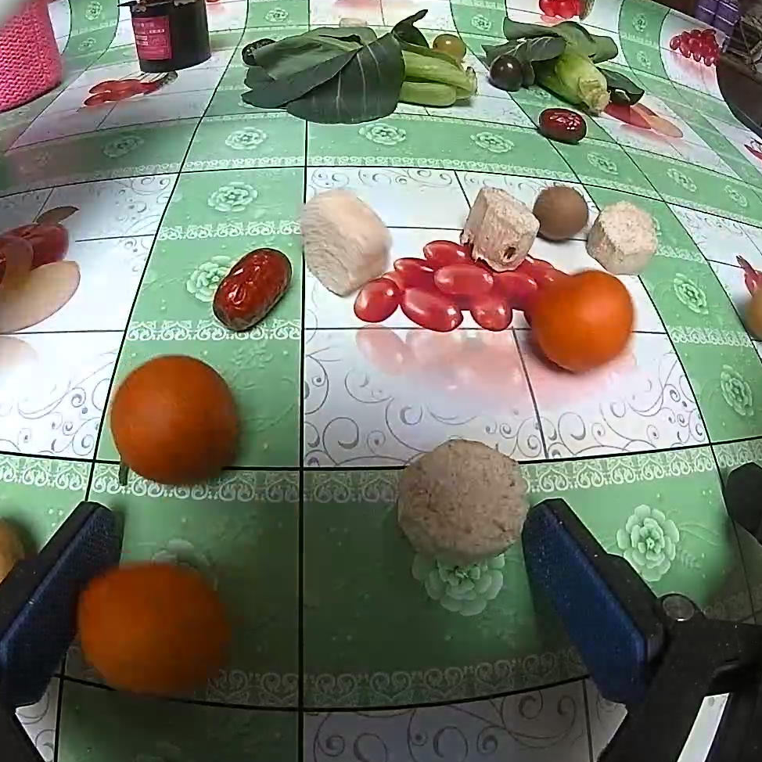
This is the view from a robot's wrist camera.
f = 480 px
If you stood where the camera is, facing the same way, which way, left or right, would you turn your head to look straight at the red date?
left
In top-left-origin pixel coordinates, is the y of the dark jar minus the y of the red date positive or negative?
negative
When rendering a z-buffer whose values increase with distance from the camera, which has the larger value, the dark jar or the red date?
the dark jar
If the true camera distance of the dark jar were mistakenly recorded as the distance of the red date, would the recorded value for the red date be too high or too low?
too high
